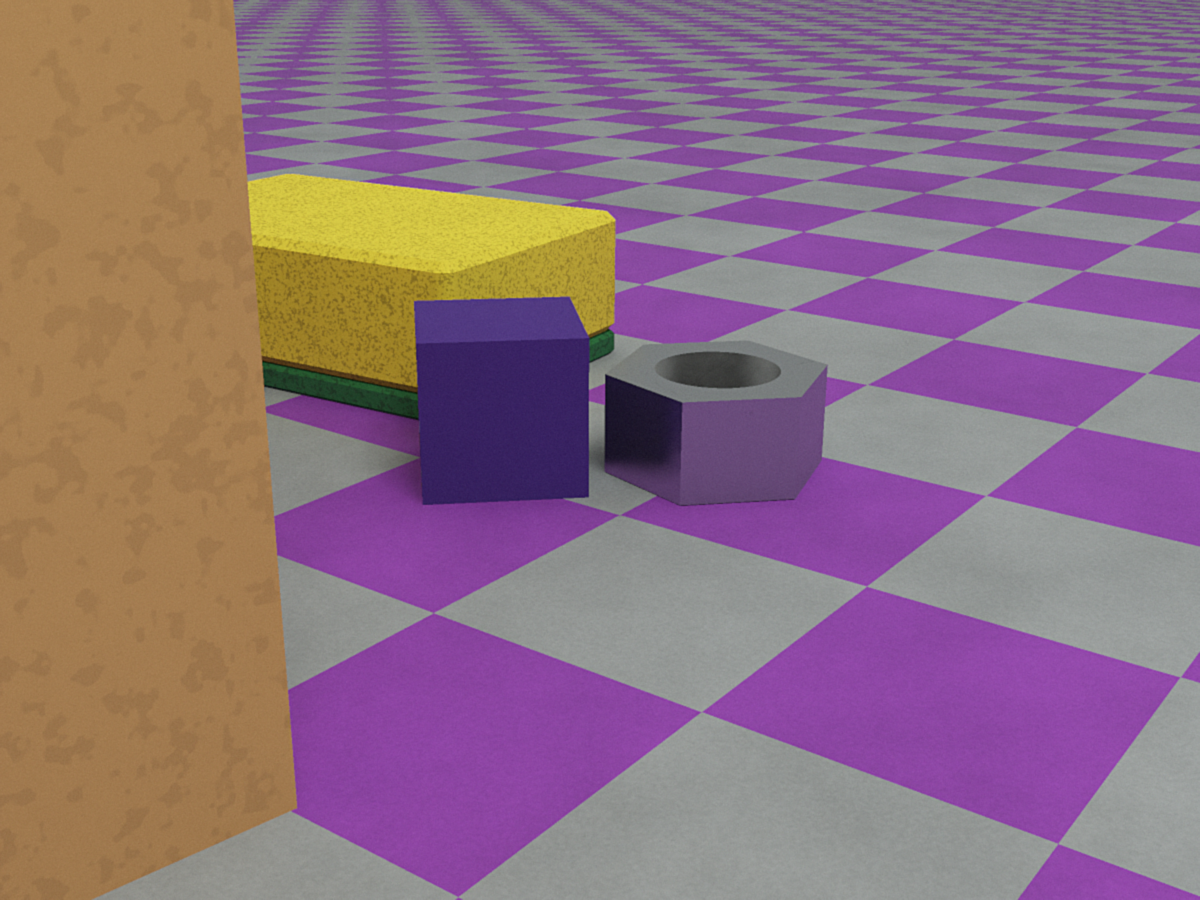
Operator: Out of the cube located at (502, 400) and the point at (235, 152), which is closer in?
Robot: The point at (235, 152), it seems.
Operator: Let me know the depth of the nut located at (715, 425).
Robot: Somewhere near 261 millimeters.
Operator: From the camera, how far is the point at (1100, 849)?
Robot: Around 167 millimeters.
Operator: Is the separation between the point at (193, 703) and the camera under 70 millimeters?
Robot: nope
